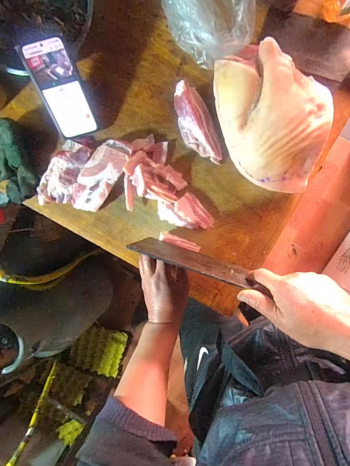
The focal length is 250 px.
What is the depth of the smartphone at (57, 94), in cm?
46.5
